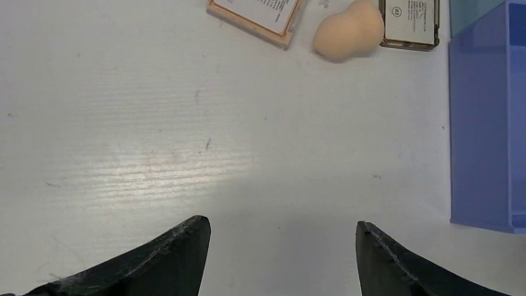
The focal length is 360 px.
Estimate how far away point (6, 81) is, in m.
0.259
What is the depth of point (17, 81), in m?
0.260
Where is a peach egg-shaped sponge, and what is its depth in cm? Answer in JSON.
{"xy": [347, 29], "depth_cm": 27.3}
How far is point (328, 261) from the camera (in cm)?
30.2
